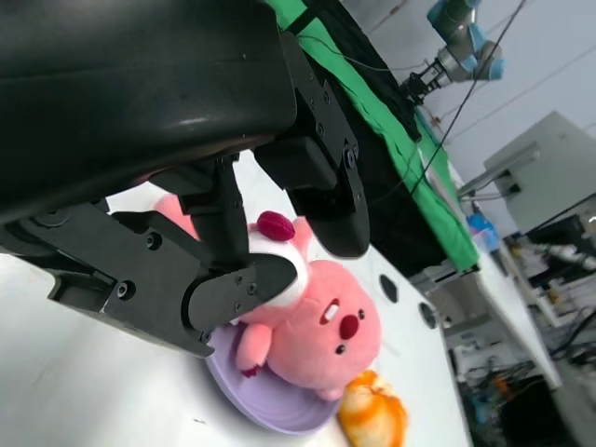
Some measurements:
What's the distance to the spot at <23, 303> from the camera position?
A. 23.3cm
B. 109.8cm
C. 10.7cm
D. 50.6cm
A.
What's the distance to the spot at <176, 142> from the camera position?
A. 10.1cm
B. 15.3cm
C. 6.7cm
C.
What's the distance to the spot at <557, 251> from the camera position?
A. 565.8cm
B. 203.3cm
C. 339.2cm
B.
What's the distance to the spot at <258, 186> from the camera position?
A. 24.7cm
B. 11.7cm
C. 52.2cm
C.
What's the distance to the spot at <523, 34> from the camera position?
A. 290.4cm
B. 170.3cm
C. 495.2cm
B.
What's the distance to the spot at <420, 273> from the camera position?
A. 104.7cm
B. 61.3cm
A.
